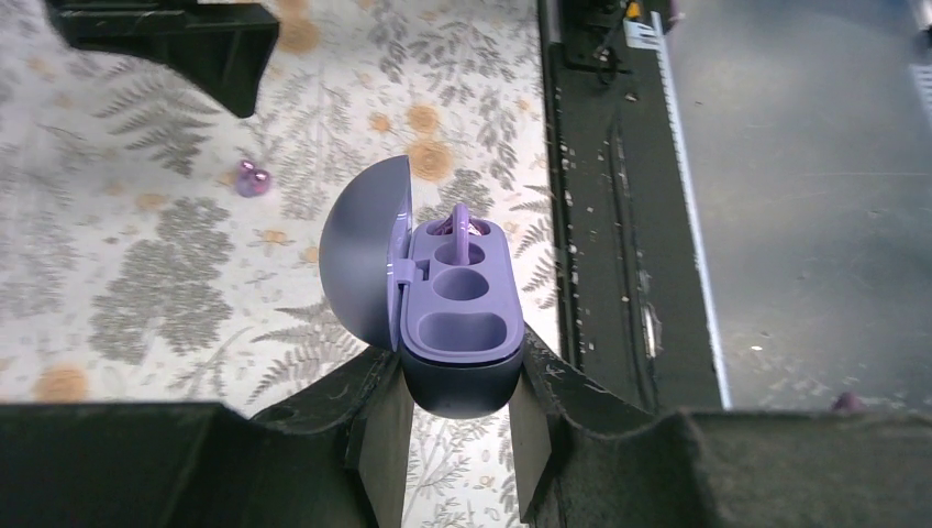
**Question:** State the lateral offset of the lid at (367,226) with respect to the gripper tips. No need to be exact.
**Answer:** Left 0.02 m.

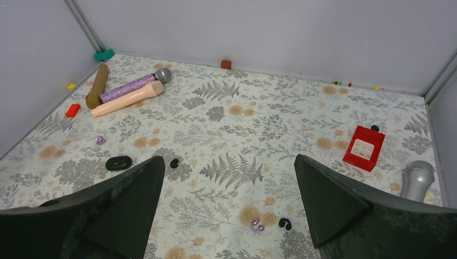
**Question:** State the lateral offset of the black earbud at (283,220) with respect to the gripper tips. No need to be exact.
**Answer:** Right 0.11 m.

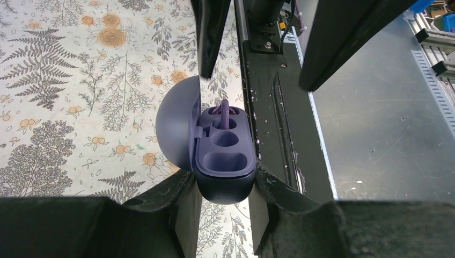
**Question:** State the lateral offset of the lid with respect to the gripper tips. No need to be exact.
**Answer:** Left 0.02 m.

